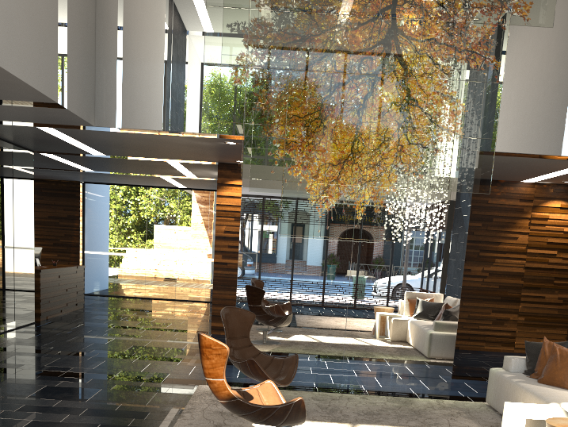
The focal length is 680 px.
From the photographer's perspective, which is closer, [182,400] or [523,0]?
[182,400]

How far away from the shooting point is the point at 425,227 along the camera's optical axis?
8.62 meters

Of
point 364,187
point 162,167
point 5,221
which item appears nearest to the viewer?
point 364,187

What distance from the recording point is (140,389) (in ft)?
22.3

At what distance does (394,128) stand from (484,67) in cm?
111

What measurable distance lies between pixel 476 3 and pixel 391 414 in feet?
14.3

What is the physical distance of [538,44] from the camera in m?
8.72

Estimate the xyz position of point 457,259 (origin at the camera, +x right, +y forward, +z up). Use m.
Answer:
(2.15, 8.60, -0.56)

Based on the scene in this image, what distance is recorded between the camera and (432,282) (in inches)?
338

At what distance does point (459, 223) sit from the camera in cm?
862

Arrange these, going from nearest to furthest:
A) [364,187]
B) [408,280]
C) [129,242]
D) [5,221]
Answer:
1. [364,187]
2. [408,280]
3. [5,221]
4. [129,242]

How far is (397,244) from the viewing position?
8612 mm

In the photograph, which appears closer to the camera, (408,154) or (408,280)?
(408,154)

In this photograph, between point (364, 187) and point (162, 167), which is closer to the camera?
point (364, 187)

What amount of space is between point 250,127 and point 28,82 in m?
2.30

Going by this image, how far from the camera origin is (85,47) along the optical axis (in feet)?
27.3

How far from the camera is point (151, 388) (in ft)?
22.6

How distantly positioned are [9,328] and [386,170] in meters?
6.33

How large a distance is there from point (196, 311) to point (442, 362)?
25.2 feet

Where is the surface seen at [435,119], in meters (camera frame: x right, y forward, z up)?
(1.61, 7.75, 0.96)

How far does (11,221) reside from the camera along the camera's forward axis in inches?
418

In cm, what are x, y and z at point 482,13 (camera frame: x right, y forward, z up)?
(206, 780, 200)

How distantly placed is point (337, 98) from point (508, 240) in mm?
5167
